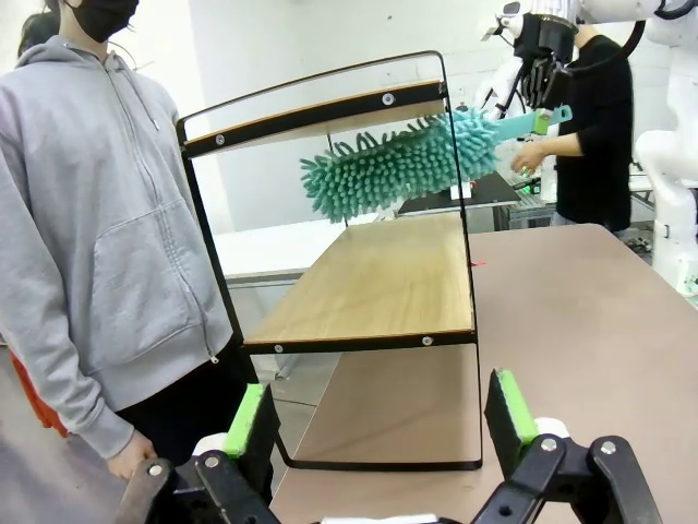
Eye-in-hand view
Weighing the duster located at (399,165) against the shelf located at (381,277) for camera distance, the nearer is the shelf.
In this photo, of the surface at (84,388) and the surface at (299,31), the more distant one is the surface at (299,31).
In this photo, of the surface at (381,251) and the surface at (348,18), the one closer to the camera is the surface at (381,251).
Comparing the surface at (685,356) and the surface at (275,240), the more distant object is the surface at (275,240).
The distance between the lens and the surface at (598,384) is 39.8 centimetres.
